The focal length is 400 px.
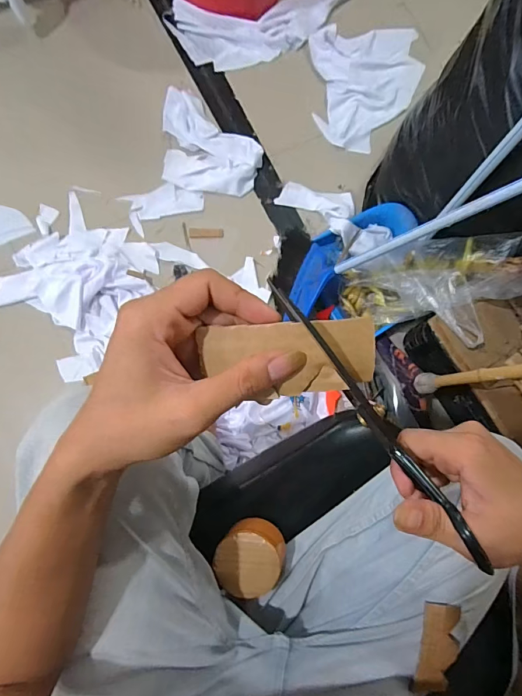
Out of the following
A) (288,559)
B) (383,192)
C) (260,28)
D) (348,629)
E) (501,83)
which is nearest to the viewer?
(348,629)

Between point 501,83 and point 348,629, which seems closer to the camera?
point 348,629

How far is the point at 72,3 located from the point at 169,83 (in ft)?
0.923

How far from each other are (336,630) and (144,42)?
131.2 centimetres

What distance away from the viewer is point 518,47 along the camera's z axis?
647 mm

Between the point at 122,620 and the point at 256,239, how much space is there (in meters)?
0.847

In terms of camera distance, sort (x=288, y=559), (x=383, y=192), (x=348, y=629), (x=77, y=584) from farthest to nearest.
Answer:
(x=383, y=192) > (x=288, y=559) > (x=348, y=629) > (x=77, y=584)

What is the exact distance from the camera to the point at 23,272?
0.954 m

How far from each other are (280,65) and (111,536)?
119.0 centimetres

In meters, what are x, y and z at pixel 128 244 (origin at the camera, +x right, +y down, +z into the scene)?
(-0.297, -0.228, 0.988)

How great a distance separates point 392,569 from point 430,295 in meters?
0.588

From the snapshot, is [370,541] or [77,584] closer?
[77,584]

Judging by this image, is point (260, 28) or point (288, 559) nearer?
point (288, 559)

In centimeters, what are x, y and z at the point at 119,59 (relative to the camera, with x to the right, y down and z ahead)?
(-33.2, -68.4, 109.9)

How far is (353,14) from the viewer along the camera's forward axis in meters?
1.327

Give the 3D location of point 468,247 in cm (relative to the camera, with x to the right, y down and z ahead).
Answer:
(42.9, -19.9, 80.4)

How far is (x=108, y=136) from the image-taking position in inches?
43.20

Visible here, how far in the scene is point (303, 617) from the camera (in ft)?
1.397

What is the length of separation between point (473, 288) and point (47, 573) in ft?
2.716

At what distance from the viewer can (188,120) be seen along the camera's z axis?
1.046 metres

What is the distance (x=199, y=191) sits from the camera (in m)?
1.028

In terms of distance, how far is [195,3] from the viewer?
1.084 metres

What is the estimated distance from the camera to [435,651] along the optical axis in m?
0.352
